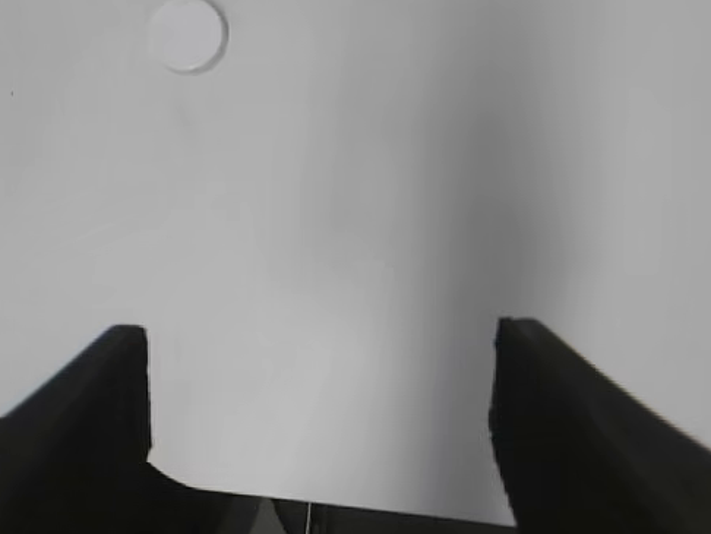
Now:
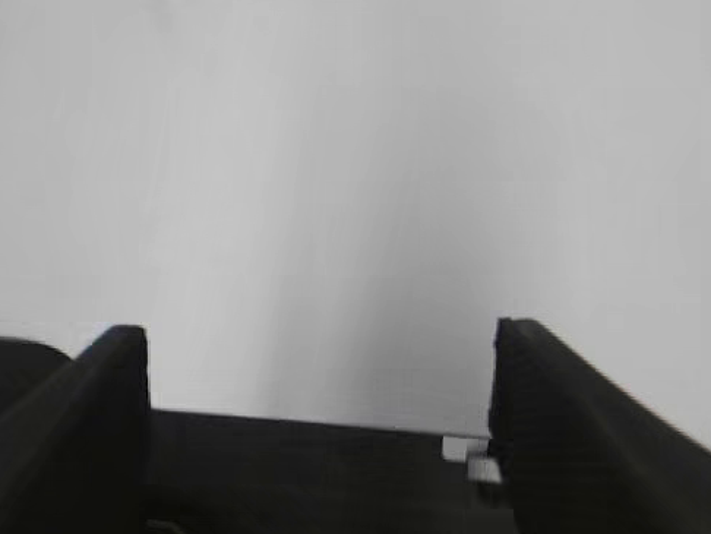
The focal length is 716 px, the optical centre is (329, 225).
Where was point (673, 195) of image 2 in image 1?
[673, 312]
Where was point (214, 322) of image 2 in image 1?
[248, 424]
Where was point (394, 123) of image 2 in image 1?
[409, 237]
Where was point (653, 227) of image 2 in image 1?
[649, 344]
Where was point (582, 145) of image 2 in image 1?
[590, 261]
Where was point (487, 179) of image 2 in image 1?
[495, 294]
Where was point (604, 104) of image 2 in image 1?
[616, 218]
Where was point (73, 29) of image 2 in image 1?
[108, 141]
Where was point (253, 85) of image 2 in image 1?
[277, 198]
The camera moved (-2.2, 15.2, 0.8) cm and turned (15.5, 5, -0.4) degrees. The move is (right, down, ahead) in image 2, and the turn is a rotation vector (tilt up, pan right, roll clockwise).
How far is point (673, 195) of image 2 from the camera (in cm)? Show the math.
In image 1: (673, 312)
Lens distortion: small
Without the rotation = (673, 312) rotated by (-15.5, -5, 0.4) degrees = (619, 515)
Parallax in y = 515 - 195 = 320 px
Pixels from centre = 515 - 225 = 290 px
Depth = (focal length * move down - pixels from centre * move ahead) / parallax = (716 * 15.2 - 290 * 0.8) / 320 = (10883.2 - 232) / 320 = 10651.2 / 320 = 33.3 cm
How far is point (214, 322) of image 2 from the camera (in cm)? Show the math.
In image 1: (248, 424)
Lens distortion: small
Without the rotation = (248, 424) rotated by (-15.5, -5, 0.4) degrees = (167, 660)
Parallax in y = 660 - 322 = 338 px
Pixels from centre = 660 - 225 = 435 px
Depth = (focal length * move down - pixels from centre * move ahead) / parallax = (716 * 15.2 - 435 * 0.8) / 338 = (10883.2 - 348) / 338 = 10535.2 / 338 = 31.2 cm
